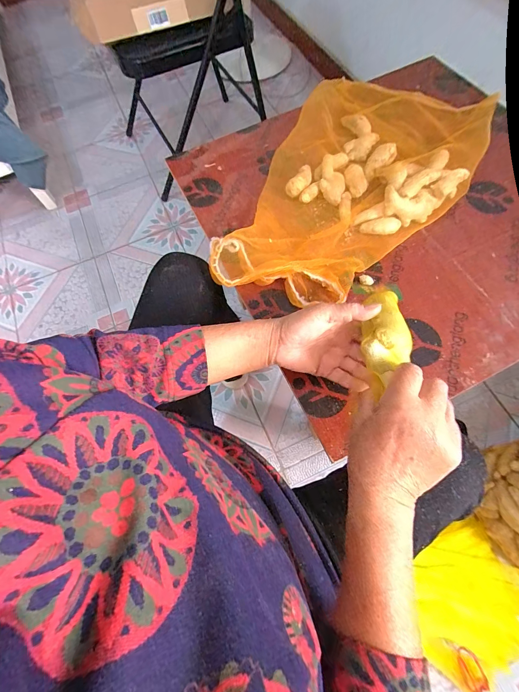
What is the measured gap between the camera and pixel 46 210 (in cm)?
122.8

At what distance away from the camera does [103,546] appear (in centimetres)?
16.4

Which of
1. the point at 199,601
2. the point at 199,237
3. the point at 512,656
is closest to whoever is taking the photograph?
the point at 199,601

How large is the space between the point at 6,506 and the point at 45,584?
0.131 feet

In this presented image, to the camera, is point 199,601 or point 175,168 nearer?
point 199,601

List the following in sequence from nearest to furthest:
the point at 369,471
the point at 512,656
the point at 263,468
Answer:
the point at 369,471, the point at 263,468, the point at 512,656

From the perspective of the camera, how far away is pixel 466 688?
25.57 inches

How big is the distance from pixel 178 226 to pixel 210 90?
0.835 meters

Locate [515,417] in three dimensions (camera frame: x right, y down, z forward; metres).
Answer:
(0.707, 0.198, 0.858)

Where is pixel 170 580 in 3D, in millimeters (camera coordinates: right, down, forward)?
(-47, 124, 164)

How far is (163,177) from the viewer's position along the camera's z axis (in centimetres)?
122.3

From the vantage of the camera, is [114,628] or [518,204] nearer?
[114,628]

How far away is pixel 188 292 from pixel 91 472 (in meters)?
0.343

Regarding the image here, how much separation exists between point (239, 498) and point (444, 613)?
74.1cm

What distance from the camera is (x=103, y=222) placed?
46.50 inches

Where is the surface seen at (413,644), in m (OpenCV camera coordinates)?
(0.111, 0.214, 0.223)

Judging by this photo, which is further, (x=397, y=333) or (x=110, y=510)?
(x=397, y=333)

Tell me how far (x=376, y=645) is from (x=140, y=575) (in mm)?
187

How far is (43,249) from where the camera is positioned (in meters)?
1.157

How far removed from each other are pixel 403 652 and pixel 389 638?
0.012m

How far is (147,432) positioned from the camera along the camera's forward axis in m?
0.214

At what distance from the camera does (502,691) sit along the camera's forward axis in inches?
25.47

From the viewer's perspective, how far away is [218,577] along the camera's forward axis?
0.170m
